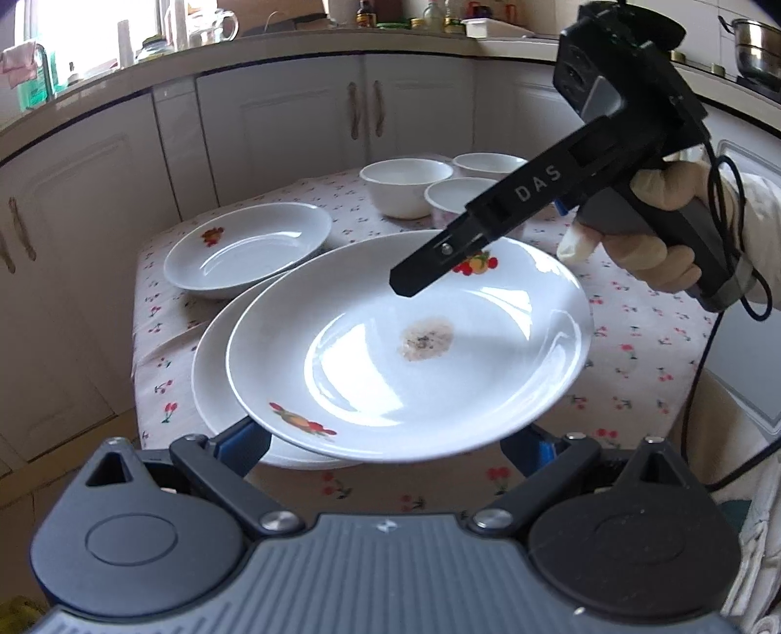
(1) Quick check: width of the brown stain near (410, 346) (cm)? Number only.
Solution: 2.7
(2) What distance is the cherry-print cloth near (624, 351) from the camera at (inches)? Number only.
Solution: 9.3
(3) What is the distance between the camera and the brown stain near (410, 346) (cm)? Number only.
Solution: 18.3
